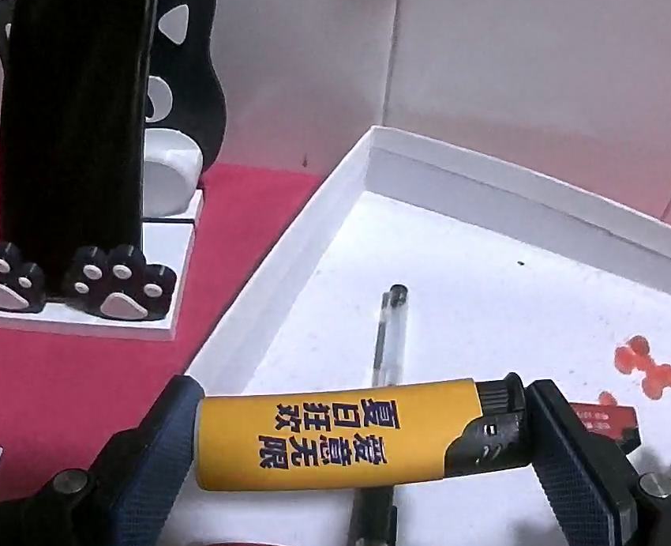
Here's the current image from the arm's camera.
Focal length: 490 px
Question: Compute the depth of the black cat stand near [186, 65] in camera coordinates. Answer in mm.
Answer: Roughly 202 millimetres

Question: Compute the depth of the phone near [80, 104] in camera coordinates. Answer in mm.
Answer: Roughly 174 millimetres

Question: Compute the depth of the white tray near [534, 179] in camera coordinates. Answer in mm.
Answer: Roughly 235 millimetres

